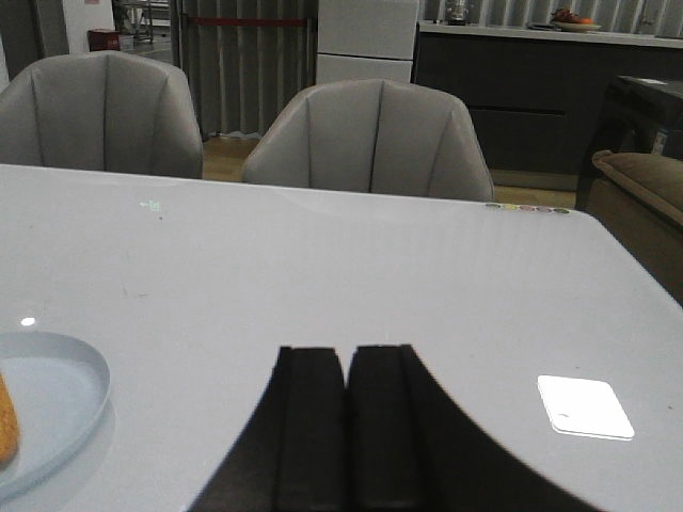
whether the spot at pixel 443,187 is farther from the viewer than the spot at pixel 444,207
True or false? True.
For the spot at pixel 279,154 and the spot at pixel 562,303, whose distance to the camera is larger? spot at pixel 279,154
How far away from the viewer does the spot at pixel 677,404 sit in cm? Digits only. 46.1
What is the distance between the camera and the spot at pixel 349,316 in cm? Digits only. 55.2
Is the spot at pixel 569,320 in excess of 25 cm from the lens? True or false? True.
Estimate the real-world distance between the spot at pixel 279,154 and the spot at pixel 569,320. [cm] Digits only. 64.7
